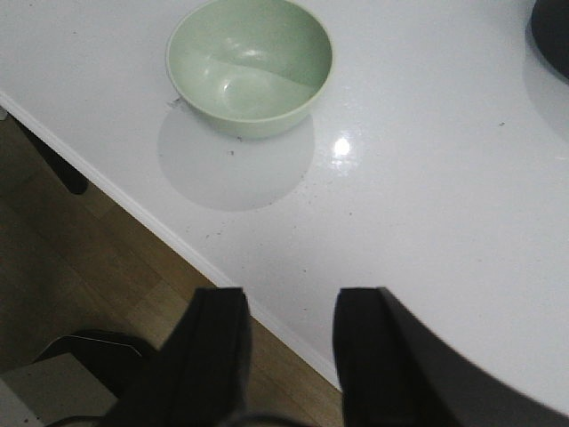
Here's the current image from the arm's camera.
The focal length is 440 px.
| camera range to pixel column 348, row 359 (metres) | 0.091 |
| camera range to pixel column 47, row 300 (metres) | 1.113 |
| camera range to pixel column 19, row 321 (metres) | 1.089 |
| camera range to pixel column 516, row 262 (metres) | 0.344 |
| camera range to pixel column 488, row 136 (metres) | 0.393 |
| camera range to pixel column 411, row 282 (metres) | 0.335 |
